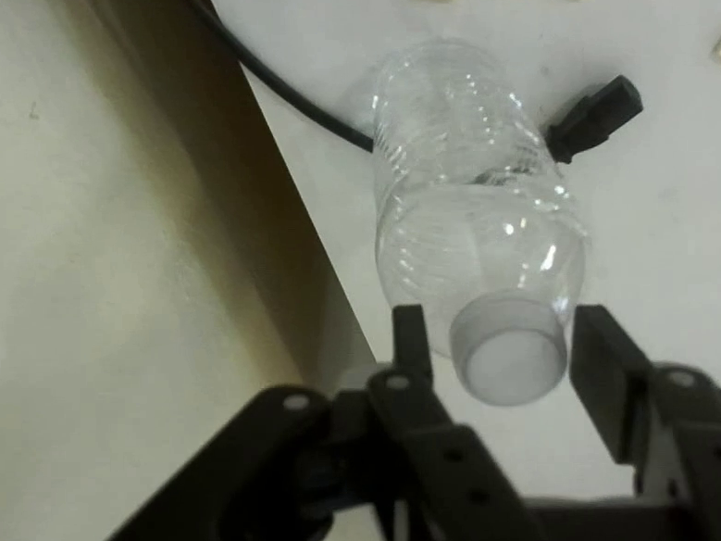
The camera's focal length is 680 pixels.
| d(the spot at pixel (248, 312), the plug at (594, 118)) | 0.232 m |
| 3D dist the spot at pixel (614, 65) to the spot at pixel (242, 59) | 0.175 m |
| the spot at pixel (248, 312) farther than the plug at (594, 118) by | 0.114 m |
| range to the spot at pixel (147, 283) | 0.330 m |
| real distance the spot at pixel (147, 283) to the spot at pixel (496, 191) | 0.198 m |
| closer one (the spot at pixel (329, 217), the spot at pixel (242, 59)) | The spot at pixel (242, 59) |
| Euclidean the spot at pixel (329, 217)–the spot at pixel (34, 301) | 0.160 m |
